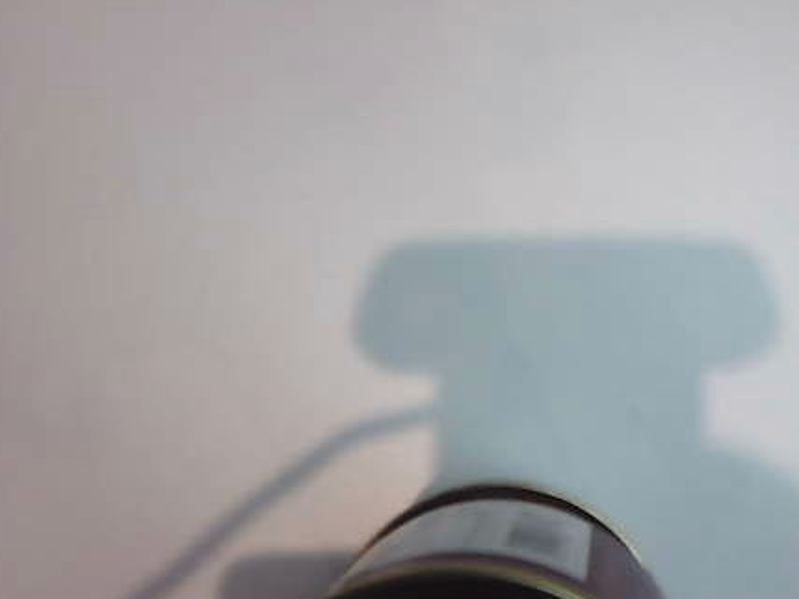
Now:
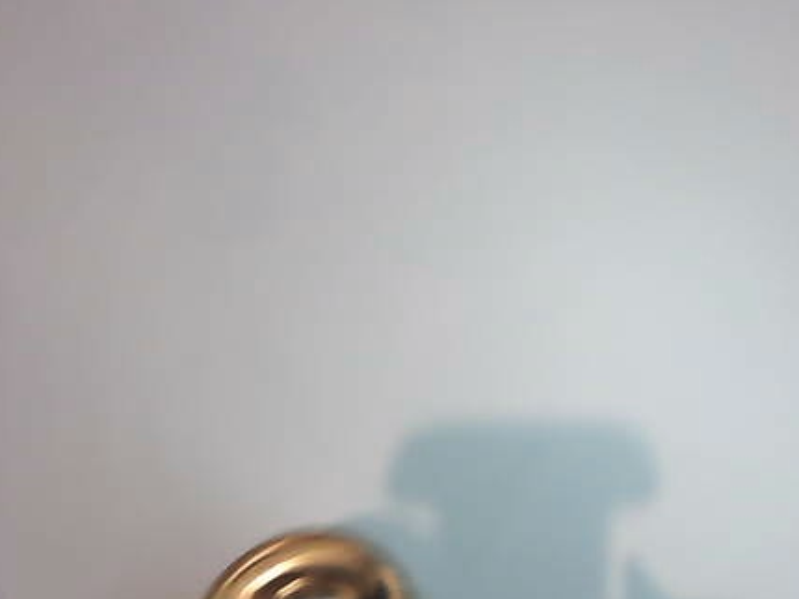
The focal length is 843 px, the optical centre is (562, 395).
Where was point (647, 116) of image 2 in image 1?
out of view
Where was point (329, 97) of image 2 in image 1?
out of view
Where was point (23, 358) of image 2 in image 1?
[5, 162]
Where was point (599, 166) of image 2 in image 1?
out of view
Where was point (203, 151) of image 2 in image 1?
out of view
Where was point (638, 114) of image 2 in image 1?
out of view
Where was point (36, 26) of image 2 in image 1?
out of view
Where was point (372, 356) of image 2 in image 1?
[539, 196]
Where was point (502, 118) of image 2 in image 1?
out of view
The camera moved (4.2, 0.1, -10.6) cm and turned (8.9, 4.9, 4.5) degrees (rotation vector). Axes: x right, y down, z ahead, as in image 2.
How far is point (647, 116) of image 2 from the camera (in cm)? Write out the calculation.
Match in image 1: out of view, so can't triangulate
Depth ~ 31.1 cm
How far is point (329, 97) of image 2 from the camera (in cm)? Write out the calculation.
Match in image 1: out of view, so can't triangulate
Depth ~ 30.0 cm
